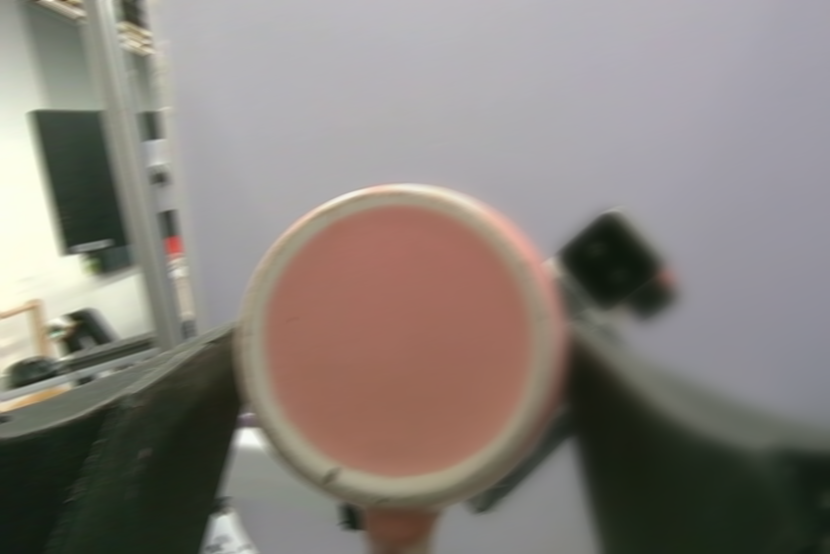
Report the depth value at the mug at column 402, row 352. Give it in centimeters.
10.0 centimetres

